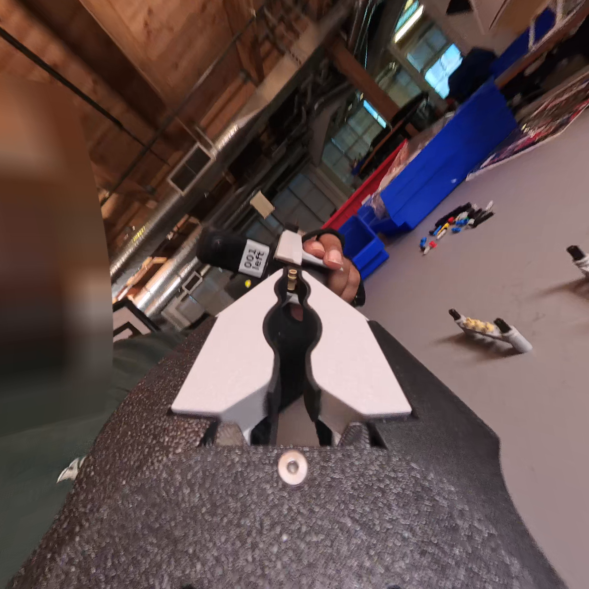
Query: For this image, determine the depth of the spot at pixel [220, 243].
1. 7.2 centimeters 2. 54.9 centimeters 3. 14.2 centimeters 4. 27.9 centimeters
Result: 4.
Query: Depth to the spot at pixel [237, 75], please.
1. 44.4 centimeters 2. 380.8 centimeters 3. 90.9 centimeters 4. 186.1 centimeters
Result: 2.
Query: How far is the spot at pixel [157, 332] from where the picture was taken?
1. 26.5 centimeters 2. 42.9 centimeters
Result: 2.
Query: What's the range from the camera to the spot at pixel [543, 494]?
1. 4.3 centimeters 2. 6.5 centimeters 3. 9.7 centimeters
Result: 3.
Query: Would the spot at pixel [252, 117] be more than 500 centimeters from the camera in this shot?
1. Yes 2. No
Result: 2.
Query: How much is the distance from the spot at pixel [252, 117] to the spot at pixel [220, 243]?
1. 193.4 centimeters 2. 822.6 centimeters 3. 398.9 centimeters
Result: 3.
